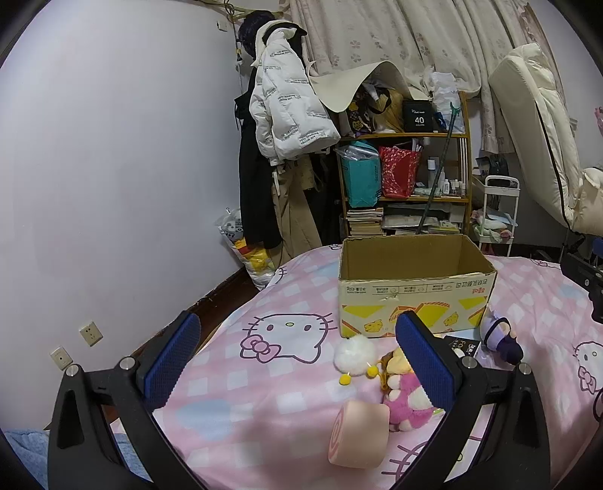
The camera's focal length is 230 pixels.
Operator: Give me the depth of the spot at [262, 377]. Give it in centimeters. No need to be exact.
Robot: 30cm.
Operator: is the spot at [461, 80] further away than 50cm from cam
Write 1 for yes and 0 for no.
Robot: 1
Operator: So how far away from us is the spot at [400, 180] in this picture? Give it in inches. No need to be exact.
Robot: 41in.
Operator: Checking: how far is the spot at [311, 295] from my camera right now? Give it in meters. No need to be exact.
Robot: 0.49m.
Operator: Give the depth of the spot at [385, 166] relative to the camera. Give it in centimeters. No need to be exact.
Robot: 104cm.
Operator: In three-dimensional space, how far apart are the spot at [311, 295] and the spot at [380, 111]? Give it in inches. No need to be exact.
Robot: 37in.
